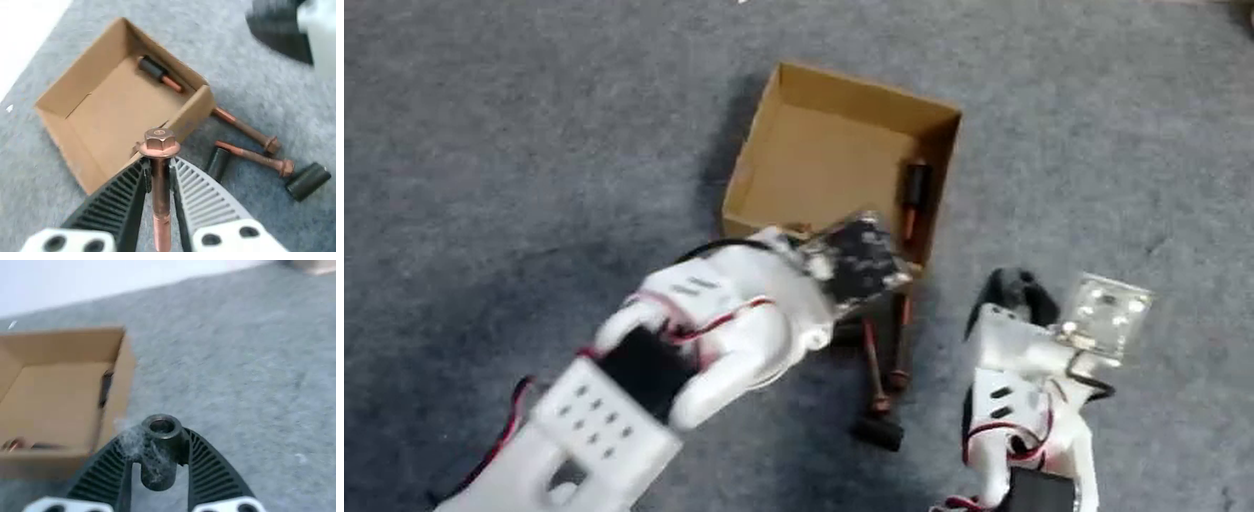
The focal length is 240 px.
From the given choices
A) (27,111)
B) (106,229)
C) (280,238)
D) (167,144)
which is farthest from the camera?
(27,111)

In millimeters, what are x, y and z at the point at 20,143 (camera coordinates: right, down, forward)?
(-222, 26, 358)

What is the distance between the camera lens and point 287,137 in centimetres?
23.1

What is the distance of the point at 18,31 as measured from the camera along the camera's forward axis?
36.2 cm

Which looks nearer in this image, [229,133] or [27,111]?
[229,133]

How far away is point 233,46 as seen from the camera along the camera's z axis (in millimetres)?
285

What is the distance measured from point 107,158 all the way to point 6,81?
9.25 inches

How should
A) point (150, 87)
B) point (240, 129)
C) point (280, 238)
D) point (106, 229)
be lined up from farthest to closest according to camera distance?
point (150, 87)
point (240, 129)
point (280, 238)
point (106, 229)

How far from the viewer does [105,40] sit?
29.2 centimetres

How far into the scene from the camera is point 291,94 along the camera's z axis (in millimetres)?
243

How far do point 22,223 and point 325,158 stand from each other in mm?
356

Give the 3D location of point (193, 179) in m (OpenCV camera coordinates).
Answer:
(0.011, 0.023, 0.103)

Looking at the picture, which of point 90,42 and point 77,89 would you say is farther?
point 90,42

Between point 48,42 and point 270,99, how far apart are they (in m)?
0.36

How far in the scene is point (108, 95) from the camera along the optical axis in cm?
32.6

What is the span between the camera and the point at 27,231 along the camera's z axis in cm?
29.9

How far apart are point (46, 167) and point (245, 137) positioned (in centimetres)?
26.4

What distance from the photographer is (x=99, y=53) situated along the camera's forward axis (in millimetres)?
296

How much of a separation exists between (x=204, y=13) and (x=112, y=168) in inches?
9.17

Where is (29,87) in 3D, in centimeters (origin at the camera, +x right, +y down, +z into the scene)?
(-22.9, -6.5, 39.4)

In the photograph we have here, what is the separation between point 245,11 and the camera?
11.58 inches

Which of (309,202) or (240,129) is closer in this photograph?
(309,202)

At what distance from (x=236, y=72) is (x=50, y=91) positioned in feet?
0.73
